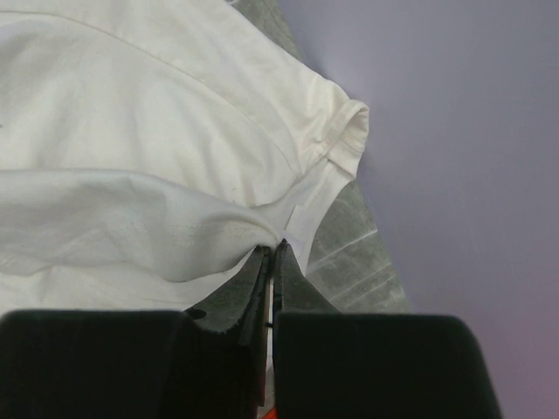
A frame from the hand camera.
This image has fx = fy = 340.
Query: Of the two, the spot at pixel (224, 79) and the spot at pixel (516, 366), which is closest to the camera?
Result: The spot at pixel (224, 79)
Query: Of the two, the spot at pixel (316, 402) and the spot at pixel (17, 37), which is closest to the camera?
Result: The spot at pixel (316, 402)
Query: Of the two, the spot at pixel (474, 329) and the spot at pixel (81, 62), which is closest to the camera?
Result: The spot at pixel (81, 62)
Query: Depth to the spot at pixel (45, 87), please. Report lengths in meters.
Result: 0.180 m
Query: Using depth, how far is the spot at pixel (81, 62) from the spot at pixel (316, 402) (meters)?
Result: 0.216 m
